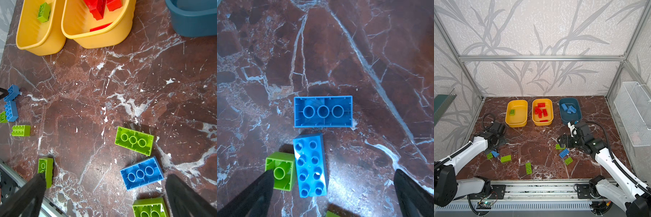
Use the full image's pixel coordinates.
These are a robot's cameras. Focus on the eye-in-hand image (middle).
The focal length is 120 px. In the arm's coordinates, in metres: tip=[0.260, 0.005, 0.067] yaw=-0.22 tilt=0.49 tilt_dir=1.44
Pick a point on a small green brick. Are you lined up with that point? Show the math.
Small green brick: at (281, 171)
Where the gripper would land: (334, 151)
Offset right in the picture ≈ -0.063 m
Offset up in the picture ≈ -0.018 m
Picture right, in the arm's axes = (cos(yaw), sin(yaw)) = (cos(-0.22), sin(-0.22)) = (0.976, -0.218)
Picture up, in the arm's axes = (-sin(yaw), cos(yaw)) = (0.218, 0.976)
Move = offset right · picture right + offset up · picture up = -0.063 · (0.976, -0.218) + (-0.018) · (0.218, 0.976) = (-0.065, -0.004) m
Goal = tip + move = (0.260, 0.005) + (-0.065, -0.004) = (0.195, 0.001) m
Length of the move = √((-0.065)² + (-0.004)²) = 0.065 m
Lined up (within 0.02 m)? 0.065 ≥ 0.02, so no
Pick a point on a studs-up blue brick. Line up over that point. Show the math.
Studs-up blue brick: at (310, 165)
Where the gripper would land: (334, 151)
Offset right in the picture ≈ -0.027 m
Offset up in the picture ≈ -0.008 m
Picture right, in the arm's axes = (cos(yaw), sin(yaw)) = (cos(-0.22), sin(-0.22)) = (0.976, -0.218)
Picture up, in the arm's axes = (-sin(yaw), cos(yaw)) = (0.218, 0.976)
Move = offset right · picture right + offset up · picture up = -0.027 · (0.976, -0.218) + (-0.008) · (0.218, 0.976) = (-0.028, -0.002) m
Goal = tip + move = (0.260, 0.005) + (-0.028, -0.002) = (0.232, 0.003) m
Length of the move = √((-0.028)² + (-0.002)²) = 0.028 m
Lined up before the move (within 0.02 m)? 0.028 ≥ 0.02, so no
